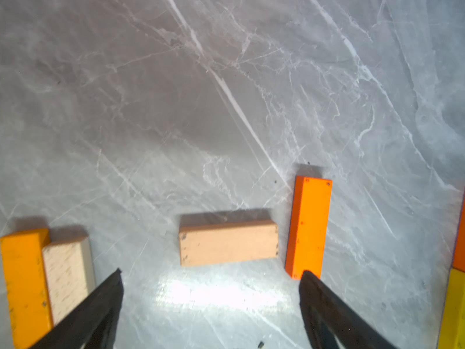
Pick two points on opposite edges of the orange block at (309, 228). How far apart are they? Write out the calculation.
Real size ≈ 3.2 cm
Opposite edges: (290, 226), (325, 231)
Size in the image = sqrt((325 - 290)^2 + (231 - 226)^2) = 35 px
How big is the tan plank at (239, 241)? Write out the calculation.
Real size ≈ 8.8 cm
Opposite edges: (180, 247), (278, 238)
Size in the image = sqrt((278 - 180)^2 + (247 - 238)^2) = 98 px
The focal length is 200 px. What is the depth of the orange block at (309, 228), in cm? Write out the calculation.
Depth = focal length * real size / size in the image = 200 * 3.2 / 35 = 18.3 cm
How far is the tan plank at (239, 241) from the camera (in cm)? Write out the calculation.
Depth = focal length * real size / size in the image = 200 * 8.8 / 98 = 18.0 cm
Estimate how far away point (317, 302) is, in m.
0.081
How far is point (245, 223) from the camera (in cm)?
18.2
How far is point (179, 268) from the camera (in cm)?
18.3
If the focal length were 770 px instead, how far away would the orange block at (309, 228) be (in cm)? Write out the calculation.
Depth = focal length * real size / size in the image = 770 * 3.2 / 35 = 70.4 cm
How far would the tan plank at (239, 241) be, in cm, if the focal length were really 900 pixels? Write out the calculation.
Depth = focal length * real size / size in the image = 900 * 8.8 / 98 = 80.8 cm
